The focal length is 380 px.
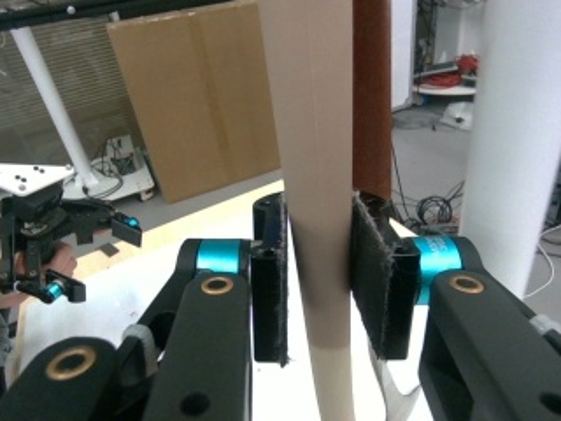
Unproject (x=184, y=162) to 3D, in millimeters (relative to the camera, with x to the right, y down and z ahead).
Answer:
(-505, -255, 2011)

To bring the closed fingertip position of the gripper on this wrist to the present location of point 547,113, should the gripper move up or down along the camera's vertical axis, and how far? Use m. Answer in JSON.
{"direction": "up", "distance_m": 0.027}

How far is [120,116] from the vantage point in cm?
236.9

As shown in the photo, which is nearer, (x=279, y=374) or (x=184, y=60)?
(x=279, y=374)

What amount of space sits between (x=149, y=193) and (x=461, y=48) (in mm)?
2398

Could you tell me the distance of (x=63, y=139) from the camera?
2028 millimetres

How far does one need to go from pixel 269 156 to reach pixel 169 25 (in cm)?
85.3

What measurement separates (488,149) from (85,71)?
251.3 cm

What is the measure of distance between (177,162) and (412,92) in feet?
5.695

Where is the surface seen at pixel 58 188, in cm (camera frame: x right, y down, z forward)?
(-23.8, -2.4, 40.6)

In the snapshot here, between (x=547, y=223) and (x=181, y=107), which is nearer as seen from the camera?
(x=547, y=223)

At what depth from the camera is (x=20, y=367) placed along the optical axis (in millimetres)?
477

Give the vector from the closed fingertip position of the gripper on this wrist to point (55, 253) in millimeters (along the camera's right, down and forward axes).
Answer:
(-251, 40, 294)

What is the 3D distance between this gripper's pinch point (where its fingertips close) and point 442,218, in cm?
166.4

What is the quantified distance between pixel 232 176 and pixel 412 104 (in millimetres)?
1495

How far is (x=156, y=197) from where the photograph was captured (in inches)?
84.34

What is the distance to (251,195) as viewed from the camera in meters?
0.771

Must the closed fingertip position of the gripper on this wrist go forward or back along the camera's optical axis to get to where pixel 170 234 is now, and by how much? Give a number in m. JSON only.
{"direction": "forward", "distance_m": 0.577}

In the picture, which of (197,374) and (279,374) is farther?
(279,374)

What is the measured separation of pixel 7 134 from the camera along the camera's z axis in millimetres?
2222

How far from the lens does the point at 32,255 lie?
369 mm

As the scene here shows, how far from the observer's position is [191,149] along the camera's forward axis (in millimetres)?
1999

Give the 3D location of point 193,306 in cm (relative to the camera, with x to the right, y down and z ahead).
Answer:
(-1.4, 1.5, 6.1)

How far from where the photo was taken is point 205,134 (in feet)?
6.528

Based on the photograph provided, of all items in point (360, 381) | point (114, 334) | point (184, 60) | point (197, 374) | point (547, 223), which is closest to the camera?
point (197, 374)

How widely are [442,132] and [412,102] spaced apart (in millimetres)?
469

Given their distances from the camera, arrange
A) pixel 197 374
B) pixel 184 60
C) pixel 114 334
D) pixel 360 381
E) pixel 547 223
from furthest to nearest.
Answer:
1. pixel 184 60
2. pixel 547 223
3. pixel 114 334
4. pixel 360 381
5. pixel 197 374
